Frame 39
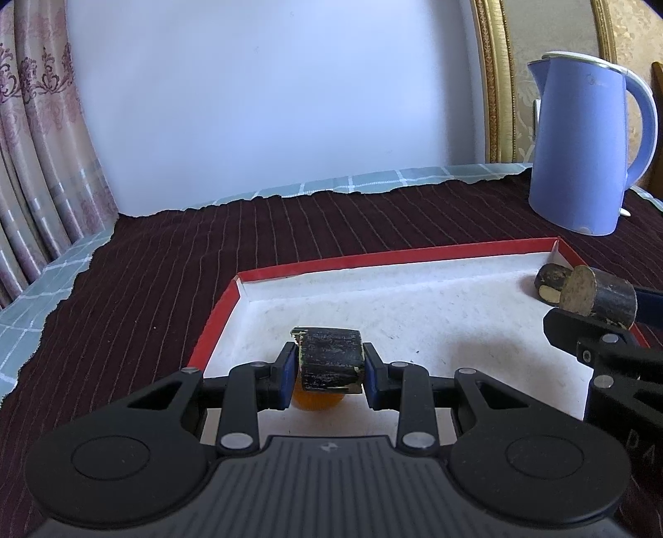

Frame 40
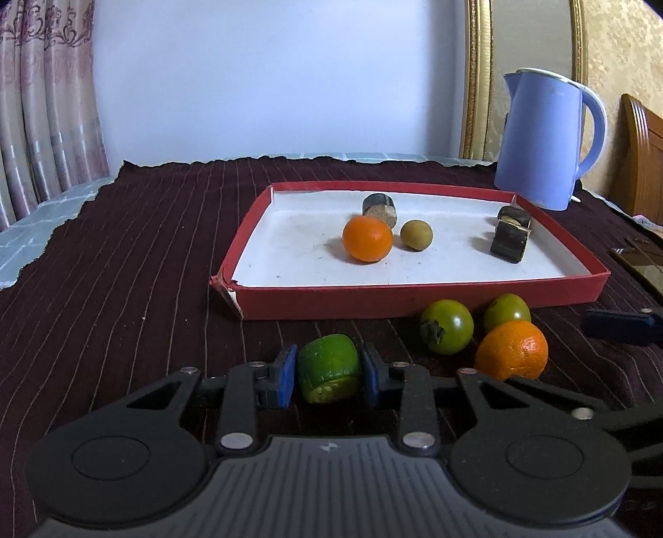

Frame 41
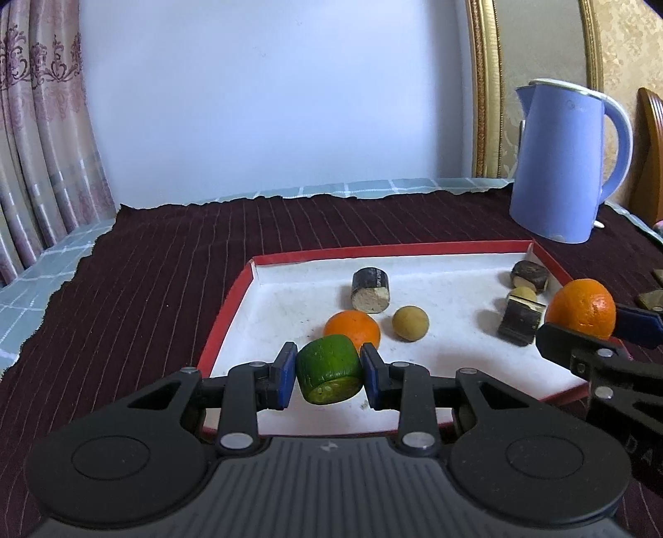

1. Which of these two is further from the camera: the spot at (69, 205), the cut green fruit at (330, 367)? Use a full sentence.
Of the spot at (69, 205) and the cut green fruit at (330, 367), the one sitting further away is the spot at (69, 205).
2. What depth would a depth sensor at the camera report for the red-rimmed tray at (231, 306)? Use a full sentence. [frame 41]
The depth of the red-rimmed tray at (231, 306) is 10.3 inches.
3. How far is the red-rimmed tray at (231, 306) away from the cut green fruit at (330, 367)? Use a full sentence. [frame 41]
The estimated distance from the cut green fruit at (330, 367) to the red-rimmed tray at (231, 306) is 6.3 inches.
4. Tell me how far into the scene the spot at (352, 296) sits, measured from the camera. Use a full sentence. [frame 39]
From the lens, the spot at (352, 296) is about 10.9 inches away.
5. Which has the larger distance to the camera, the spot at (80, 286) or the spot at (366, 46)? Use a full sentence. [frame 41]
Between the spot at (80, 286) and the spot at (366, 46), the object deeper in the scene is the spot at (366, 46).
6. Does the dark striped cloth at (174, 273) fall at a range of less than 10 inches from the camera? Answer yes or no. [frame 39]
no
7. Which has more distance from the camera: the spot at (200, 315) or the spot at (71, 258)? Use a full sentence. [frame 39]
Of the pair the spot at (71, 258) and the spot at (200, 315), the one farther out is the spot at (71, 258).
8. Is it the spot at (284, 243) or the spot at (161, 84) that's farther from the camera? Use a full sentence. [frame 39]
Of the pair the spot at (284, 243) and the spot at (161, 84), the one farther out is the spot at (161, 84).
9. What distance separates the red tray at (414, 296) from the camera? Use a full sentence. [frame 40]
Relative to the camera, the red tray at (414, 296) sits at a depth of 7.4 inches.
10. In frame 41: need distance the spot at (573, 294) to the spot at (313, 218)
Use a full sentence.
The distance of the spot at (573, 294) from the spot at (313, 218) is about 15.3 inches.
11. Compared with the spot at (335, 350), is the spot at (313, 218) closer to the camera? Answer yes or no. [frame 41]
no
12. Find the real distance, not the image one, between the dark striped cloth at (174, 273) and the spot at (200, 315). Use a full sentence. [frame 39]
The distance of the dark striped cloth at (174, 273) from the spot at (200, 315) is about 4.6 inches.
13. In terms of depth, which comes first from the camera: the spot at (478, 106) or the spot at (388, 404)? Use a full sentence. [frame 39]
Weighing the spot at (478, 106) against the spot at (388, 404) for camera distance, the nearer is the spot at (388, 404).
